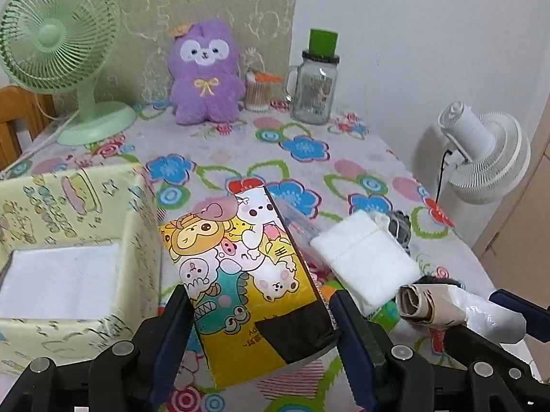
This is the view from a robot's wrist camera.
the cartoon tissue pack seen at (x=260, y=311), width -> About 0.044 m
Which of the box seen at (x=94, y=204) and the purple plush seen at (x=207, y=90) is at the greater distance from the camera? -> The purple plush
